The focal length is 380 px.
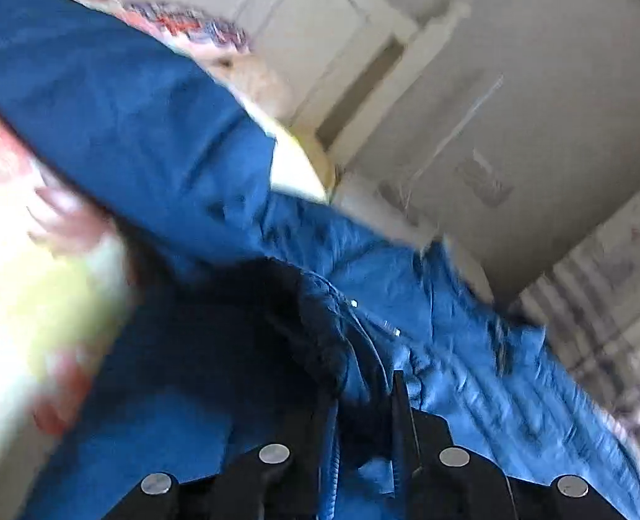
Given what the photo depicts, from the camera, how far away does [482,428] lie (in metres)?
0.222

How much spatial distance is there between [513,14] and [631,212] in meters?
0.610

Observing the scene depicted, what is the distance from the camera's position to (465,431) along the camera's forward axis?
208 millimetres

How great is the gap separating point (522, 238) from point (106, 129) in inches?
45.19

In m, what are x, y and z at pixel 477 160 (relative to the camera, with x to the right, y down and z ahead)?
(0.429, -0.285, 0.972)

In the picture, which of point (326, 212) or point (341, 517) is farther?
point (326, 212)

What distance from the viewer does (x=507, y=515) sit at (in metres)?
0.051

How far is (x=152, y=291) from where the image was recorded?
165mm

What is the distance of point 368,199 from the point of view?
911 mm

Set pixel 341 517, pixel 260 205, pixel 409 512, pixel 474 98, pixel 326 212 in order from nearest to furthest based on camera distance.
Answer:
pixel 409 512, pixel 341 517, pixel 260 205, pixel 326 212, pixel 474 98

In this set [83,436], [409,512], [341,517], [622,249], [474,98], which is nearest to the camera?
[409,512]

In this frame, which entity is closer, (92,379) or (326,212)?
(92,379)

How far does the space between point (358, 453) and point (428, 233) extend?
915 millimetres

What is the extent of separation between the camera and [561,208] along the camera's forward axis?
0.978m

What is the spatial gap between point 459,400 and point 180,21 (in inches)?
31.66

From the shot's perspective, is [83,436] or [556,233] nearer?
[83,436]

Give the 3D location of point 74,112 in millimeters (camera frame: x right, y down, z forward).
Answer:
(-121, -72, 146)

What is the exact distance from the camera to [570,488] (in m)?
0.055

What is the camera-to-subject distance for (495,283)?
1128mm

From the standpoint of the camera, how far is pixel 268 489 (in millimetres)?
66

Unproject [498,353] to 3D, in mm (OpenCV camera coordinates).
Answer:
(169, 89, 327)

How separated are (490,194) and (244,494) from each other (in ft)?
3.600

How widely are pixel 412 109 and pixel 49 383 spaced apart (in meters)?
1.002
